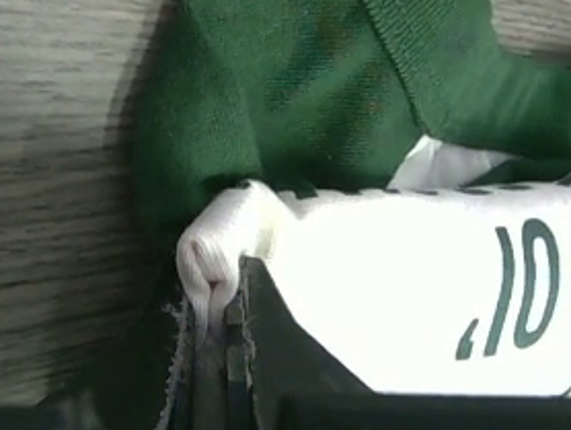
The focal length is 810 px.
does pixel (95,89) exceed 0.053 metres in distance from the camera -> Yes.
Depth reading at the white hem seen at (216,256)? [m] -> 0.125
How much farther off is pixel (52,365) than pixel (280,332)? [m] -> 0.041
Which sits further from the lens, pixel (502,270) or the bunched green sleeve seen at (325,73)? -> pixel (502,270)
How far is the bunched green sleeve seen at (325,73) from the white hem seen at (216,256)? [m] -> 0.044
